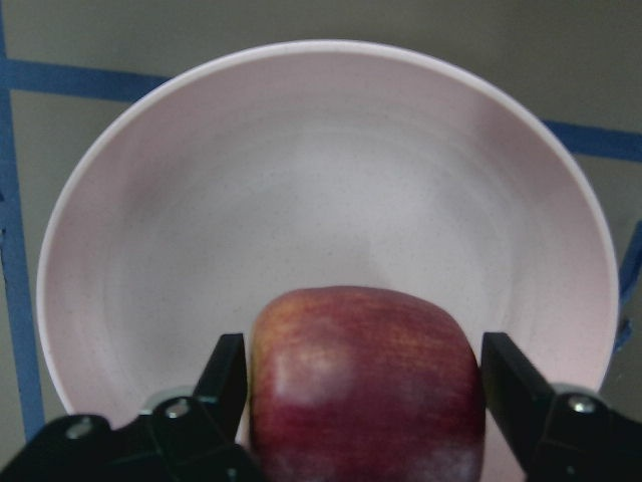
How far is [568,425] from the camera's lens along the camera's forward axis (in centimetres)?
9.7

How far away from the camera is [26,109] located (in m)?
0.161

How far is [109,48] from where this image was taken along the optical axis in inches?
6.09

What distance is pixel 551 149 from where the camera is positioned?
0.448 feet

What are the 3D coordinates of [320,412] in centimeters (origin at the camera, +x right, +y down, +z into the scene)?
(-0.2, 4.2, 11.3)

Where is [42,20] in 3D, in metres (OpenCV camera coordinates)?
(-0.093, -0.071, 0.152)

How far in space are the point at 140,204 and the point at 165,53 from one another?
0.051m

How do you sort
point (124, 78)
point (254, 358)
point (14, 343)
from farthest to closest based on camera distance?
point (14, 343) > point (124, 78) > point (254, 358)

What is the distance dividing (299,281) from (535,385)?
0.300ft

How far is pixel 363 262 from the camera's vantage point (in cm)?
17.5

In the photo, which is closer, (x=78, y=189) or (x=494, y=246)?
(x=78, y=189)

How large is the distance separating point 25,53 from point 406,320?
15.0 centimetres

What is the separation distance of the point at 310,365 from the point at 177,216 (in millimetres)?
79

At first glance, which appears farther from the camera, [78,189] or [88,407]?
[88,407]

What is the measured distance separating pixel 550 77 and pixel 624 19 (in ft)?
0.092

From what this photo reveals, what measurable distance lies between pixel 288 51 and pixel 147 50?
56 mm

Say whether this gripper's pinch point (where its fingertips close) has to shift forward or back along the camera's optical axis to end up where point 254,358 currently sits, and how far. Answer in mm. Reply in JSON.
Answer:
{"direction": "back", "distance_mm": 31}

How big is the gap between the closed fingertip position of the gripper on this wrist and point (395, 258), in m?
0.037

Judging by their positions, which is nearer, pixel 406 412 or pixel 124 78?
pixel 406 412

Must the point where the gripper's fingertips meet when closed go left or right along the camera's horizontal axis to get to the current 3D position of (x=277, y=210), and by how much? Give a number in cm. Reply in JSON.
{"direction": "left", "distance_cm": 3.0}

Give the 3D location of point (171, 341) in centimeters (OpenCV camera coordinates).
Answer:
(-6.2, 4.0, 18.3)

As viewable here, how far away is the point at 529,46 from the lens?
0.505ft

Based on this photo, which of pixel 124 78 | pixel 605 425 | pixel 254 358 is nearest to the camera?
pixel 605 425

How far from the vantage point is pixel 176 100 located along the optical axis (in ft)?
0.448

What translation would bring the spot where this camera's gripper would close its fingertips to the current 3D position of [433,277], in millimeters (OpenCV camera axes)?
(28, -24, 18)

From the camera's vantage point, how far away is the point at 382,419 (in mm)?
113

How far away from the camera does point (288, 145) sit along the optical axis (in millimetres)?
157
